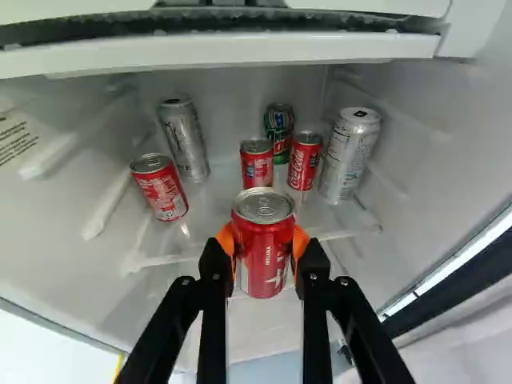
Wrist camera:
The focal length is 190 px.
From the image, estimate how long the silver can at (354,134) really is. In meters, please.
0.154 m
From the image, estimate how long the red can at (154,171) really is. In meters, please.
0.109 m
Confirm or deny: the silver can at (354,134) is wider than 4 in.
no
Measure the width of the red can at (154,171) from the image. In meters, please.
0.052 m
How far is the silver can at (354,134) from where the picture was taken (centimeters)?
26.0 cm
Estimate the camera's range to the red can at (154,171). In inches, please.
10.4 in
